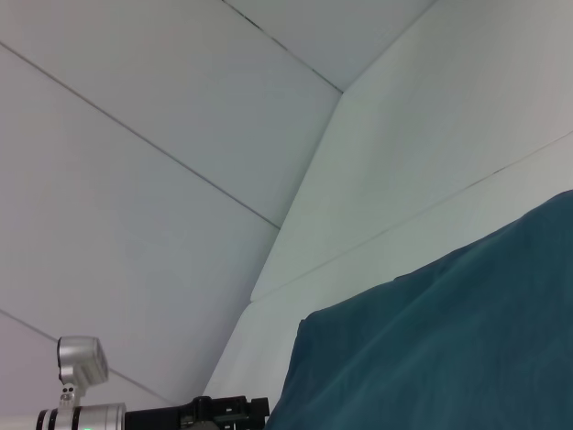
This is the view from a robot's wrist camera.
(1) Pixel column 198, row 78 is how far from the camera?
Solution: 1.170 metres.
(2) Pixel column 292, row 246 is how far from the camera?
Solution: 1.008 metres.
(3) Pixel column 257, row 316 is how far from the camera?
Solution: 0.944 metres.
